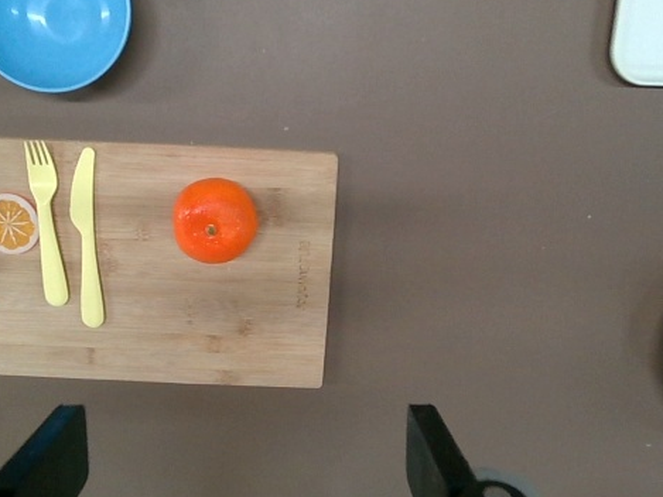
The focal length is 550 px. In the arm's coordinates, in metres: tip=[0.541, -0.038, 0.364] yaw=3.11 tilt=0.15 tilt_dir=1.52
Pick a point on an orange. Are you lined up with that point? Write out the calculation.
Orange: pixel (214, 215)
Where the gripper would land: (272, 187)
Gap right in the picture ≈ -0.049 m
Gap up in the picture ≈ -0.013 m
Picture right, in the arm's axes = (cos(yaw), sin(yaw)) = (cos(3.11), sin(3.11)) = (-1.000, 0.032)
Picture up, in the arm's axes = (-sin(yaw), cos(yaw)) = (-0.032, -1.000)
Move = gap right × picture right + gap up × picture up = -0.049 × (-1.000, 0.032) + (-0.013) × (-0.032, -1.000) = (0.049, 0.011) m
Target = tip + move = (0.541, -0.038) + (0.049, 0.011) = (0.590, -0.027) m
Distance to move = √(0.049² + 0.011²) = 0.050 m
Lined up (within 0.02 m)? 0.050 ≥ 0.02, so no
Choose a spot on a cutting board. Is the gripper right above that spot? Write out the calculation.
Cutting board: pixel (242, 321)
Where the gripper would land: (272, 187)
Gap right in the picture ≈ -0.033 m
Gap up in the picture ≈ -0.133 m
Picture right, in the arm's axes = (cos(yaw), sin(yaw)) = (cos(3.11), sin(3.11)) = (-1.000, 0.032)
Picture up, in the arm's axes = (-sin(yaw), cos(yaw)) = (-0.032, -1.000)
Move = gap right × picture right + gap up × picture up = -0.033 × (-1.000, 0.032) + (-0.133) × (-0.032, -1.000) = (0.037, 0.132) m
Target = tip + move = (0.541, -0.038) + (0.037, 0.132) = (0.578, 0.094) m
Distance to move = √(0.037² + 0.132²) = 0.137 m
Lined up (within 0.02 m)? 0.137 ≥ 0.02, so no
